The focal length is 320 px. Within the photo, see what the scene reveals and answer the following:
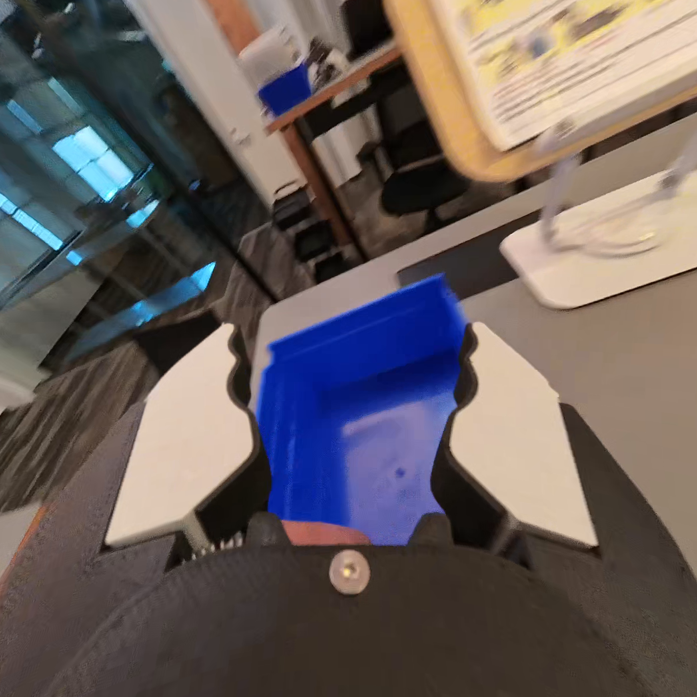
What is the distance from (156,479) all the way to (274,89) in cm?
158.7

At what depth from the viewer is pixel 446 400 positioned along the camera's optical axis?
34.0cm

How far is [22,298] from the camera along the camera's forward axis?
3.433m

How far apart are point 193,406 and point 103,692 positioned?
0.175 feet

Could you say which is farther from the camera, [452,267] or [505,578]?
[452,267]

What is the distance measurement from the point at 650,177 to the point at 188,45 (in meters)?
3.972

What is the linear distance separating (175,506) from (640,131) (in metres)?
3.227

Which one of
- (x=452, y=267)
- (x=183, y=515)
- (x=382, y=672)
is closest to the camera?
(x=382, y=672)

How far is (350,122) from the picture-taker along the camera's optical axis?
12.354 feet

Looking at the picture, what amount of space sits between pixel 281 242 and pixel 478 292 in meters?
3.485

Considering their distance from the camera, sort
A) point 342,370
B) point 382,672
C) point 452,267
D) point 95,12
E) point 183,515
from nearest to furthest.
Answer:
point 382,672 < point 183,515 < point 342,370 < point 452,267 < point 95,12

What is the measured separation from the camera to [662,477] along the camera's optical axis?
23.3 centimetres

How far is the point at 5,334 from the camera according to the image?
13.074ft

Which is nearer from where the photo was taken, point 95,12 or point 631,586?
point 631,586

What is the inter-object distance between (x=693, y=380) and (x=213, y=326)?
3.375ft

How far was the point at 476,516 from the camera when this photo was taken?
65 mm

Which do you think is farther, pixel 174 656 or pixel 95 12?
pixel 95 12

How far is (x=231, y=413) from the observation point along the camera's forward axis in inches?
3.23

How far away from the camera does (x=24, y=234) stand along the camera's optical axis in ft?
15.656

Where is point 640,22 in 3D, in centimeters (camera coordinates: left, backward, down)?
(-22.4, -24.4, -24.9)

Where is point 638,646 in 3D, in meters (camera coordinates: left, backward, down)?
(-0.040, -0.044, 0.042)

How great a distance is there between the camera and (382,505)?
0.303 metres

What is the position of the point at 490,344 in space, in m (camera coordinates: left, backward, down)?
(-0.048, -0.107, -0.001)
